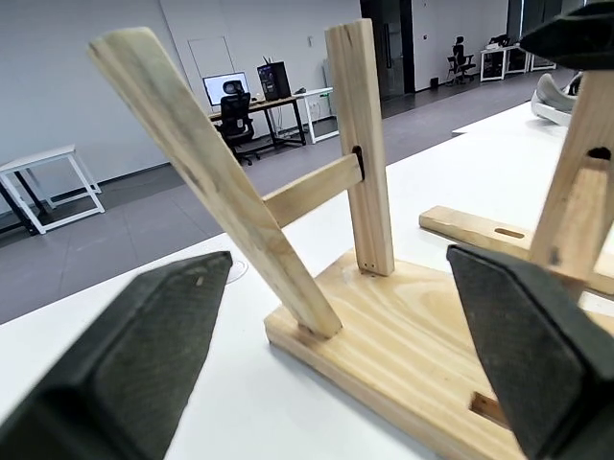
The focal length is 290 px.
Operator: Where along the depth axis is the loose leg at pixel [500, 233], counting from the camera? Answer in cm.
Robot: 33.9
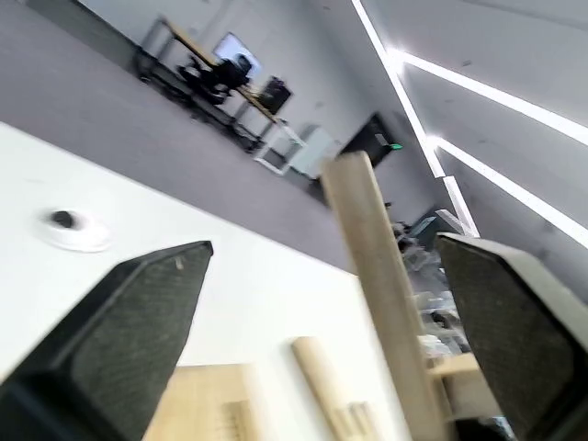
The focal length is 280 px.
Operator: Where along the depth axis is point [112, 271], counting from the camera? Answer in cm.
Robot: 6.2
